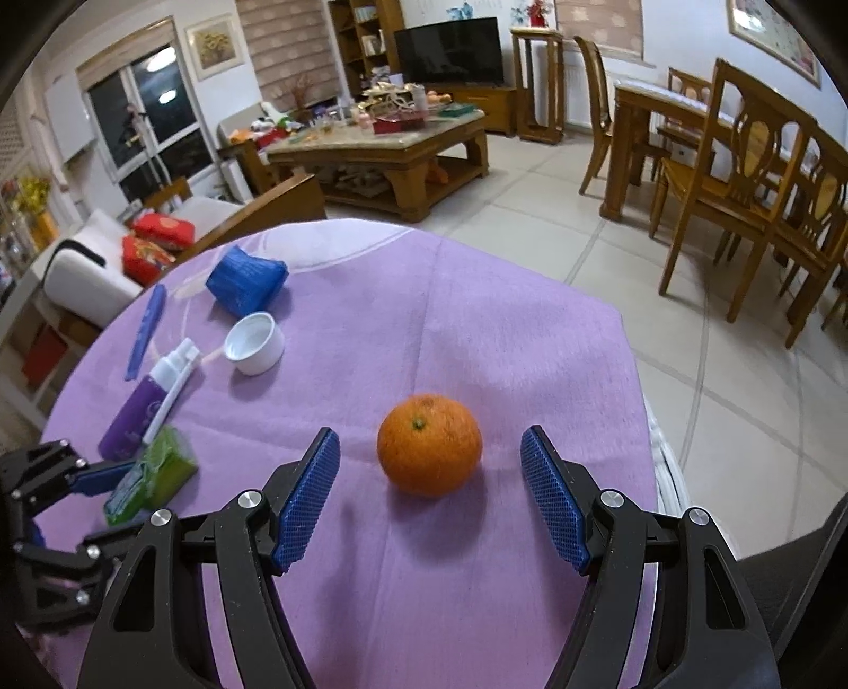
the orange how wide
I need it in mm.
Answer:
roughly 38 mm
